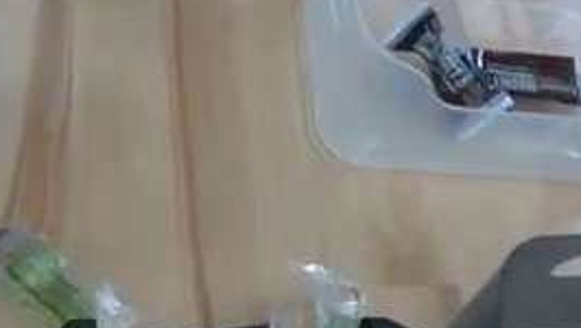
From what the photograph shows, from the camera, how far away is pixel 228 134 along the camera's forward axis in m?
0.348

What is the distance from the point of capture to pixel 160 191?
1.053 feet

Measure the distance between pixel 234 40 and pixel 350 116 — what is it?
85 millimetres

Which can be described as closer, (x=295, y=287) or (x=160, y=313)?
(x=160, y=313)

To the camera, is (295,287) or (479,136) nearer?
(295,287)

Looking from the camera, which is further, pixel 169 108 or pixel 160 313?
pixel 169 108

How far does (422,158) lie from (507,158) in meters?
0.041

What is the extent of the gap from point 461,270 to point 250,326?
0.356ft

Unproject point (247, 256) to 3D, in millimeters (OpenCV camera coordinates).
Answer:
(-20, 41, 315)

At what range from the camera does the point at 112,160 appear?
0.323 meters

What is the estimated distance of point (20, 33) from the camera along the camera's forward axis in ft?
1.144

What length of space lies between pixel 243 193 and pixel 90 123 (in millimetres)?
80

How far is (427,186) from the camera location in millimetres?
362

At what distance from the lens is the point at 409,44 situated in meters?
0.397

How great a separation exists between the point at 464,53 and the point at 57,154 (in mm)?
220

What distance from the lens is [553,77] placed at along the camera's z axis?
0.403 metres

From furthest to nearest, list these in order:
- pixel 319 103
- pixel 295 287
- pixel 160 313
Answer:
pixel 319 103 > pixel 295 287 > pixel 160 313

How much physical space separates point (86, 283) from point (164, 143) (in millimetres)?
82

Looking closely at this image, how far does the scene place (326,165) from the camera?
1.161ft

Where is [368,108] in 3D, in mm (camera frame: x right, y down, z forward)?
(32, -24, 325)

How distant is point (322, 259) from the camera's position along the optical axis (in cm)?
32.5

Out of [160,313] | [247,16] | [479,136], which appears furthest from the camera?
[247,16]

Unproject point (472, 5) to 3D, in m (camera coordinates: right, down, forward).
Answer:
(0.103, -0.090, 0.442)
